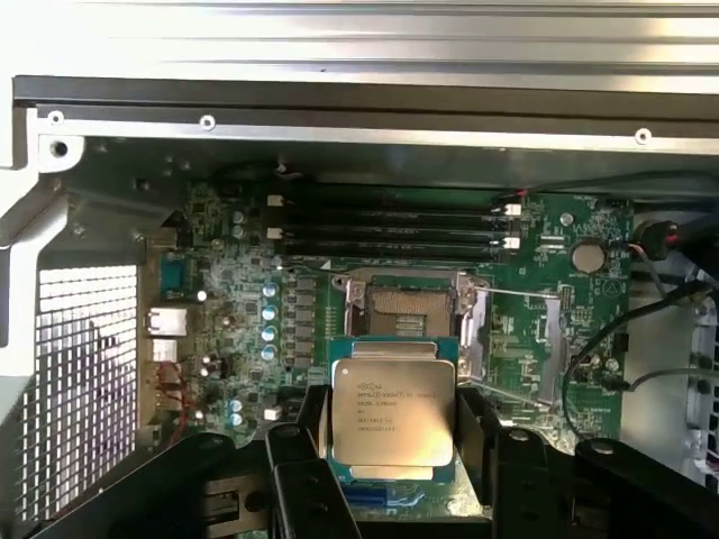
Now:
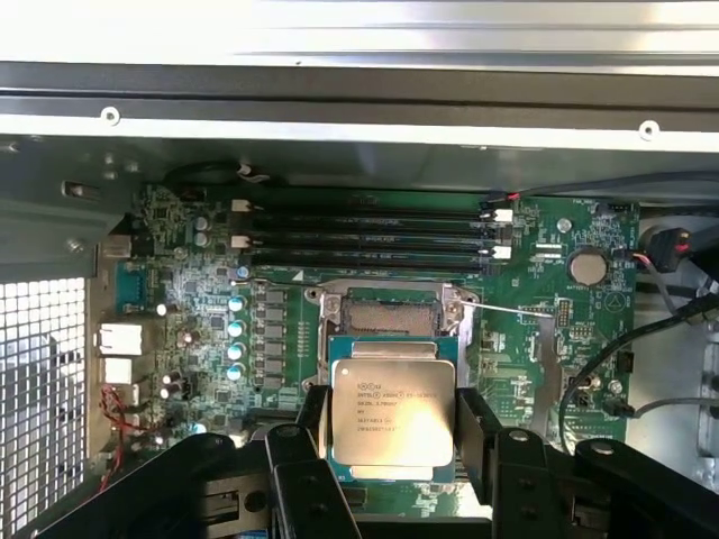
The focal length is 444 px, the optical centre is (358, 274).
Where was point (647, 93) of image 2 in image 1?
[641, 107]
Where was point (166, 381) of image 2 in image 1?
[206, 360]
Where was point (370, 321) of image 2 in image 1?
[391, 306]
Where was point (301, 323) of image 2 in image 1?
[328, 308]
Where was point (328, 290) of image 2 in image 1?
[353, 277]
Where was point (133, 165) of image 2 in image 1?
[186, 164]
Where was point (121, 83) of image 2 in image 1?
[217, 96]
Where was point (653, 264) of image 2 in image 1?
[646, 253]
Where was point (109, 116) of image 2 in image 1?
[206, 122]
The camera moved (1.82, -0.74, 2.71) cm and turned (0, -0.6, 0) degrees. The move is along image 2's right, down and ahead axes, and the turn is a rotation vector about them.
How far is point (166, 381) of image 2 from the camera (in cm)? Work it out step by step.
Match in image 1: (206, 360)
Lens distortion: small
Without the rotation = (206, 360) rotated by (0, 0.6, 0) degrees = (211, 360)
Disparity in x = 211 - 166 = 45 px
Pixels from centre = 211 - 358 = -147 px
Depth = (focal length * move right - pixels from centre * move ahead) / disparity = (444 * 1.82 - (-147) * 2.71) / 45 = (808.08 - (-398.37)) / 45 = 1206.45 / 45 = 26.8 cm
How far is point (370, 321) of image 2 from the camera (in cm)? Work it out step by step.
Match in image 1: (391, 306)
Lens distortion: small
Without the rotation = (391, 306) rotated by (0, 0.6, 0) degrees = (396, 306)
Disparity in x = 396 - 370 = 26 px
Pixels from centre = 396 - 358 = 38 px
Depth = (focal length * move right - pixels from centre * move ahead) / disparity = (444 * 1.82 - 38 * 2.71) / 26 = (808.08 - 102.98) / 26 = 705.1 / 26 = 27.1 cm
